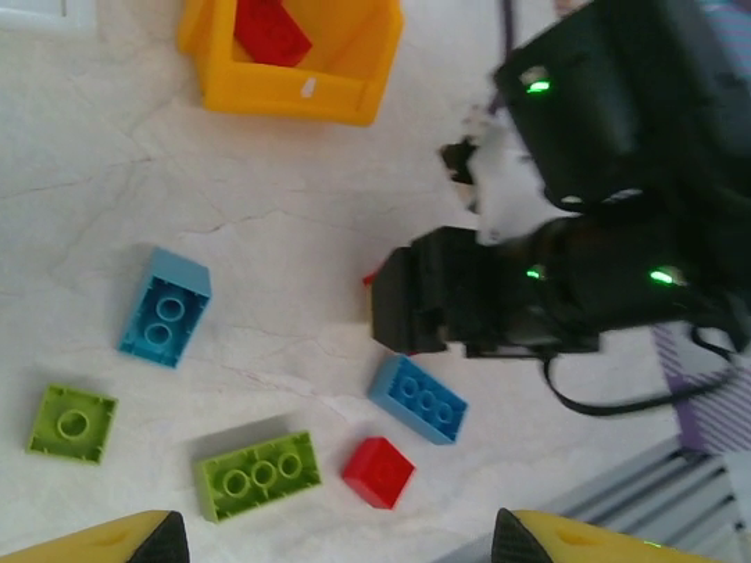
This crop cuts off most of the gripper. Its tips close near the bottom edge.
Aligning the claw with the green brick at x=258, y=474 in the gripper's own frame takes 2 in to the left and 5 in down.
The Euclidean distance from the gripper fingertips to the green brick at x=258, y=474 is 8 in.
